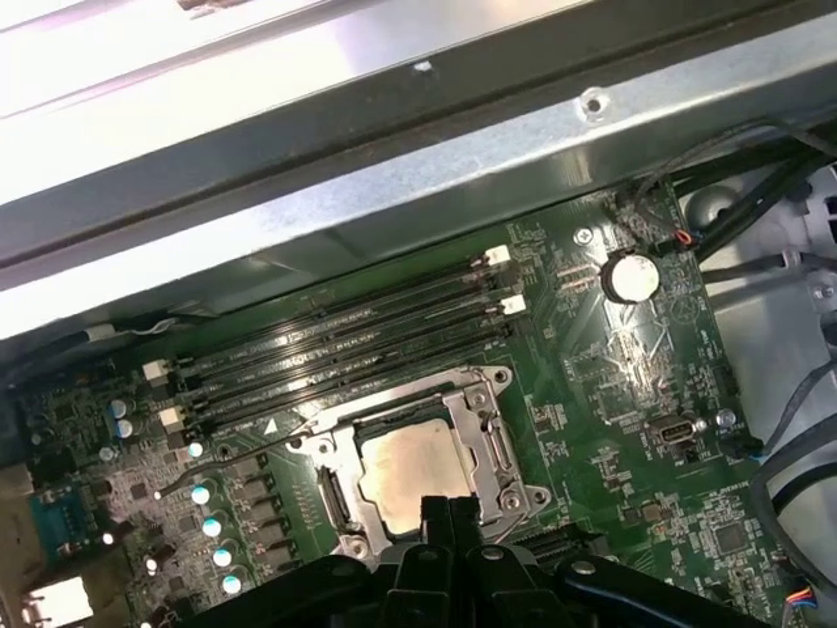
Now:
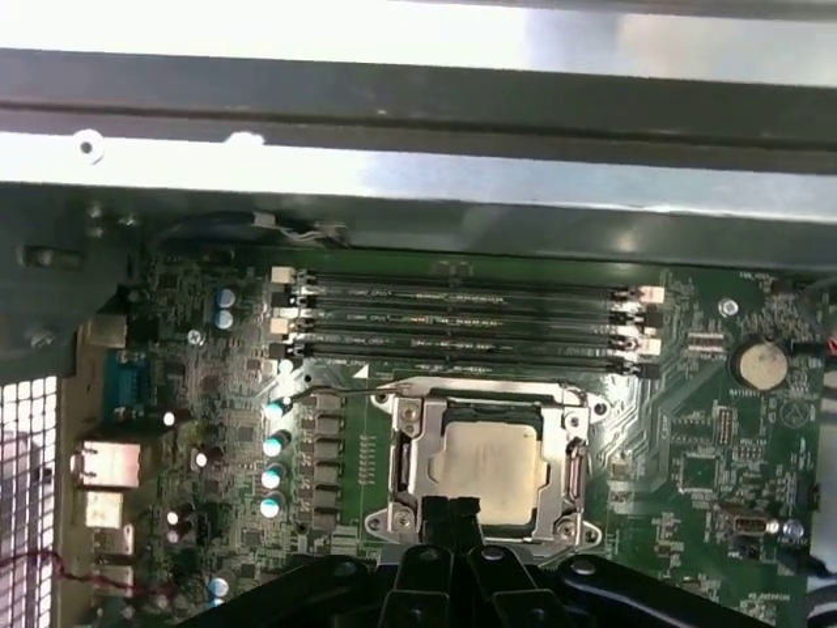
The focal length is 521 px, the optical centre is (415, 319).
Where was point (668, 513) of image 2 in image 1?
[604, 448]
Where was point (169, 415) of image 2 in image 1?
[106, 535]
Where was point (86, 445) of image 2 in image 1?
[33, 594]
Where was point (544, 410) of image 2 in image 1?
[446, 398]
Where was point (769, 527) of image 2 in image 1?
[696, 427]
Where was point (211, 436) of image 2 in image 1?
[157, 538]
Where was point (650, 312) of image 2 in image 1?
[502, 271]
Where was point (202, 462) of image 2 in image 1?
[152, 566]
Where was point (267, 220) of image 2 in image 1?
[104, 331]
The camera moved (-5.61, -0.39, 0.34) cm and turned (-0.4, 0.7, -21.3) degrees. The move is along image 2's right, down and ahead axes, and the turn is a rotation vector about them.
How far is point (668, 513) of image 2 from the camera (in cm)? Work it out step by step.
In image 1: (604, 448)
Lens distortion: small
Corrected for the turn = (604, 448) rotated by (0.4, -0.7, 21.3) degrees = (538, 502)
Parallax in x = 538 - 668 = -130 px
Pixels from centre = 538 - 415 = 123 px
Depth = (focal length × move right - pixels from centre × move ahead) / parallax = (521 × (-5.61) - 123 × 0.34) / (-130) = (-2922.81 - 41.82) / (-130) = -2964.63 / (-130) = 22.8 cm
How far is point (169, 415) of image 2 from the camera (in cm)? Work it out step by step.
In image 1: (106, 535)
Lens distortion: small
Corrected for the turn = (106, 535) rotated by (0.4, -0.7, 21.3) degrees = (41, 404)
Parallax in x = 41 - 169 = -128 px
Pixels from centre = 41 - 415 = -374 px
Depth = (focal length × move right - pixels from centre × move ahead) / parallax = (521 × (-5.61) - (-374) × 0.34) / (-128) = (-2922.81 - (-127.16)) / (-128) = -2795.65 / (-128) = 21.8 cm
